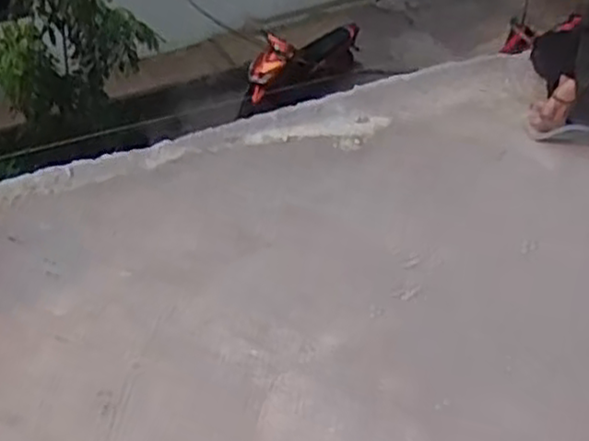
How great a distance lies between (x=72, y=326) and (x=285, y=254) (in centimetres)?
55.5

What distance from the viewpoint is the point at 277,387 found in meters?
1.65

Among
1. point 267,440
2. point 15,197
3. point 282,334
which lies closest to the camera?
point 267,440

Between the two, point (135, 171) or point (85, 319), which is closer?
point (85, 319)

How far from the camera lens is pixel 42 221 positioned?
6.294 ft

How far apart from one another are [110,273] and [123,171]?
402 mm

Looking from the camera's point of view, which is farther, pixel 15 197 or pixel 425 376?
pixel 15 197

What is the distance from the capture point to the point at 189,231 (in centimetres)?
193.8

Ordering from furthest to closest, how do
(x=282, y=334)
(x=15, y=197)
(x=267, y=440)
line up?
(x=15, y=197)
(x=282, y=334)
(x=267, y=440)

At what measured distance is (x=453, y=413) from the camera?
161.2 centimetres

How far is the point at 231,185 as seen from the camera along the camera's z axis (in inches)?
81.83

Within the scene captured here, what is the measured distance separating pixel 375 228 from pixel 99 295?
0.72 metres

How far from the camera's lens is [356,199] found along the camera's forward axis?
202.6 centimetres

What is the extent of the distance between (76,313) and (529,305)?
106.3 cm

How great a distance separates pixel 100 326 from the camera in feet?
5.53

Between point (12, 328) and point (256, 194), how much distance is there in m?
0.75

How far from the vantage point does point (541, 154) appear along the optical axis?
2.09 metres

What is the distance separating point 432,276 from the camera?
1815mm

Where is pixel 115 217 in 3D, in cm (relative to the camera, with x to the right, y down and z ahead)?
(-48.4, -0.8, 196.9)

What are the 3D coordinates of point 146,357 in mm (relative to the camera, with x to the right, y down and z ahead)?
(-341, 316, 1661)

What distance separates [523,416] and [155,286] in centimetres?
88.8

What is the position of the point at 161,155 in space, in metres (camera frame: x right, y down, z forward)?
(-0.397, -0.195, 2.197)

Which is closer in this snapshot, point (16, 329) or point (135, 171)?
point (16, 329)
